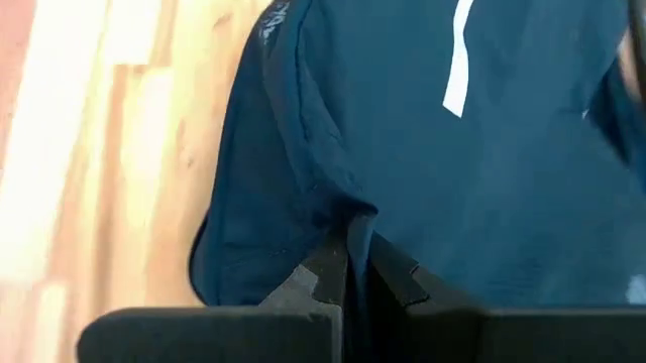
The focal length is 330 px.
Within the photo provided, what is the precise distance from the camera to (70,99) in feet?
0.743

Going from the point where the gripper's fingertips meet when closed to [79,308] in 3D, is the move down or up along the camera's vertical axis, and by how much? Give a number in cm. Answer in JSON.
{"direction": "down", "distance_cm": 6.3}

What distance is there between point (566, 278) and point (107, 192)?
352 mm

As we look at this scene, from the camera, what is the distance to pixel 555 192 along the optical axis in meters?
0.272

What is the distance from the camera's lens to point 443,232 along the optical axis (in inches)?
9.56

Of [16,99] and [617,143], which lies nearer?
[16,99]

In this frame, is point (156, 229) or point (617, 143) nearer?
point (156, 229)

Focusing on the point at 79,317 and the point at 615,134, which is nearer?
the point at 79,317

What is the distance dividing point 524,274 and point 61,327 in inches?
12.92

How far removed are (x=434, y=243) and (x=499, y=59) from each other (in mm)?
154

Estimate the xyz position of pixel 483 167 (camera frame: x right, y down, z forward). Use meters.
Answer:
(0.126, -0.011, 0.254)

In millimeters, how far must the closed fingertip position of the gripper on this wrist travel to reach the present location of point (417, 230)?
142

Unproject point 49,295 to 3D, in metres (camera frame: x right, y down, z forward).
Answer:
(-0.172, 0.072, 0.206)

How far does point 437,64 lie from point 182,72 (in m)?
0.195

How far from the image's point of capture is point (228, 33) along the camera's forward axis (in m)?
0.273

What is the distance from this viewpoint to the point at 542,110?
274 millimetres

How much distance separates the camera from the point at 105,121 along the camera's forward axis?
232 millimetres

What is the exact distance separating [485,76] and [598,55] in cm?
11.8

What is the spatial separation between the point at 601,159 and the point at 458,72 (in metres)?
0.158

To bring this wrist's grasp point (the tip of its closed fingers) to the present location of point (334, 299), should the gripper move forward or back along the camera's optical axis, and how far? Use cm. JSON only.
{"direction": "back", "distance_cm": 5.0}

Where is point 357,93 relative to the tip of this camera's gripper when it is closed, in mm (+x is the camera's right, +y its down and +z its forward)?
(14, -78, 111)

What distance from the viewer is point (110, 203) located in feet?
0.738

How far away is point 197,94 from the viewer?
256mm

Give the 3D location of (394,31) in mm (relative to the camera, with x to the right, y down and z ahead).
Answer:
(50, -103, 223)

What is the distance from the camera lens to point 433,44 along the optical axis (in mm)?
237
